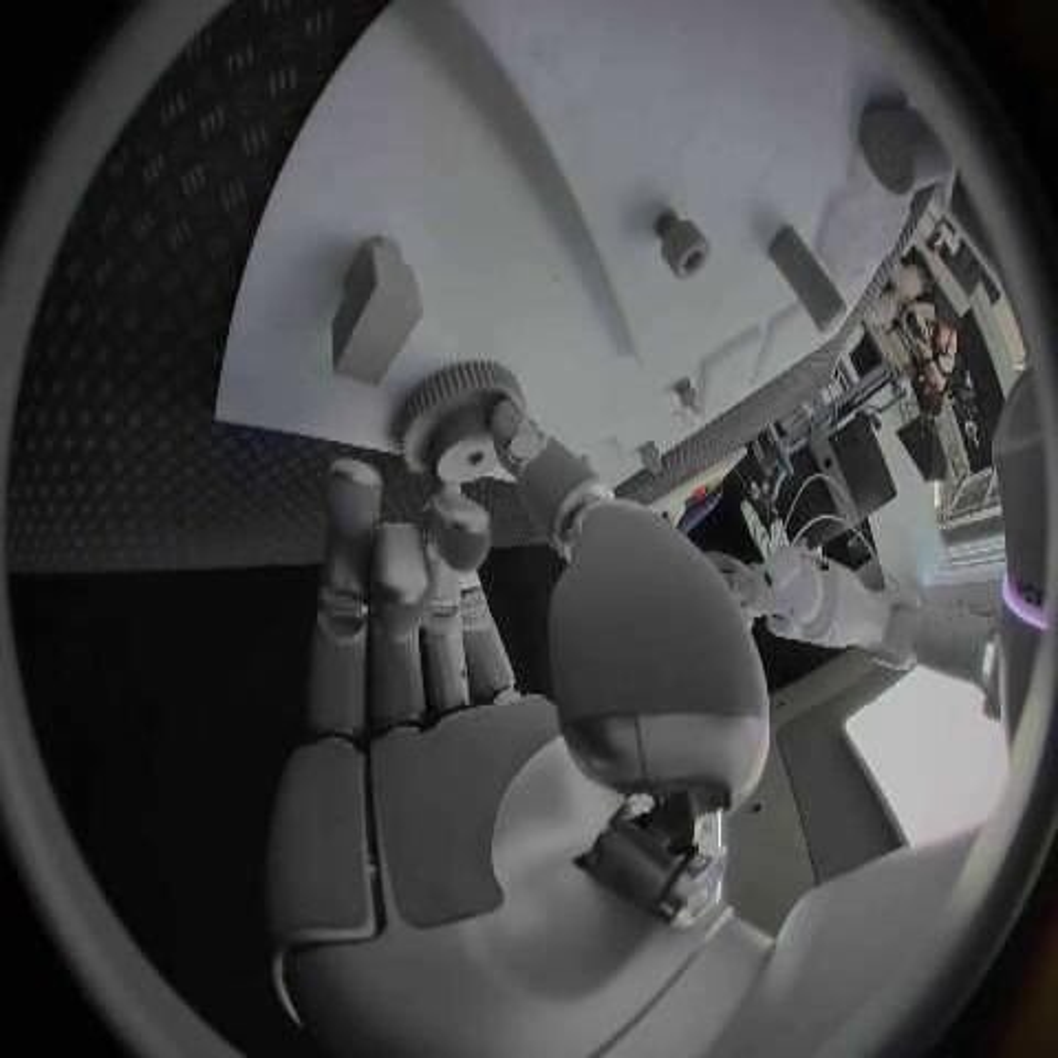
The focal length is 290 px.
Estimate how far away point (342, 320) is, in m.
0.054
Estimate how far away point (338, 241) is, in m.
0.049
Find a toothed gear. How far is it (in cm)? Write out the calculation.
Pixel: (468, 391)
Opposite edges: (401, 443), (507, 368)
Size in pixels = sqrt((507 - 401)**2 + (443 - 368)**2) = 130 px
Actual size ~ 5.0 cm
Depth = focal length * actual size / size in pixels = 290 * 5.0 / 130 = 11.2 cm
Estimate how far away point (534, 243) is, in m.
0.073
